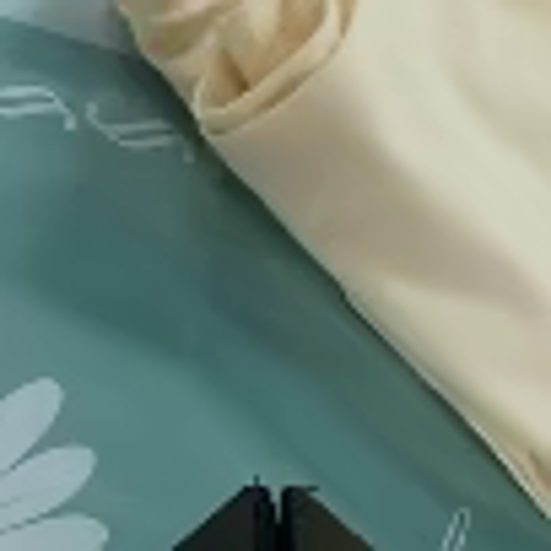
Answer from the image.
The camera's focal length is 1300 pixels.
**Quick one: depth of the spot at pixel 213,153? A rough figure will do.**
35 cm

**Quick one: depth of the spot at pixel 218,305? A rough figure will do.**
35 cm

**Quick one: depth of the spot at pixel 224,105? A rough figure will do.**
32 cm

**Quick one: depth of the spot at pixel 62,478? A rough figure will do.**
32 cm

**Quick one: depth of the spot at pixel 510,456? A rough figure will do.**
38 cm

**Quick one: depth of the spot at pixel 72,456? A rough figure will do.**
32 cm

